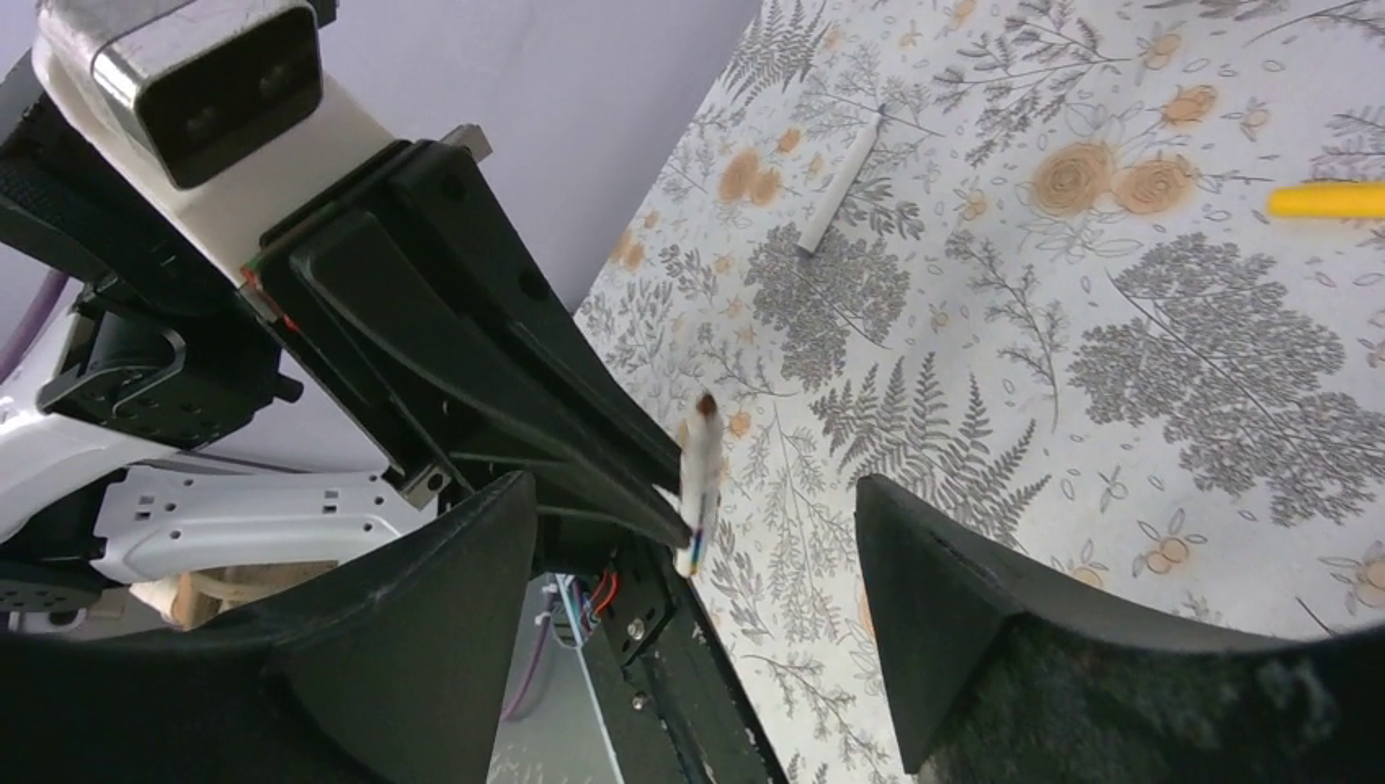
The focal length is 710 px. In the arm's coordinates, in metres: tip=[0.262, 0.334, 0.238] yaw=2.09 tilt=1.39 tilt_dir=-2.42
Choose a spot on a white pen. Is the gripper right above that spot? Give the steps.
White pen: at (699, 472)
Spot straight below the gripper: (1128, 593)
Error right in the image ≈ -0.016 m
Error up in the image ≈ 0.009 m
Image right, in the arm's axes = (cos(yaw), sin(yaw)) = (cos(2.09), sin(2.09)) = (-0.496, 0.868)
Image up, in the arm's axes = (-sin(yaw), cos(yaw)) = (-0.868, -0.496)
Move = error right × image right + error up × image up = -0.016 × (-0.496, 0.868) + 0.009 × (-0.868, -0.496) = (0.000, -0.018) m
Target = tip + move = (0.262, 0.334) + (0.000, -0.018) = (0.262, 0.316) m
Distance to move = √(0.000² + (-0.018)²) = 0.018 m
Lined up (within 0.02 m)? 0.018 < 0.02, so yes
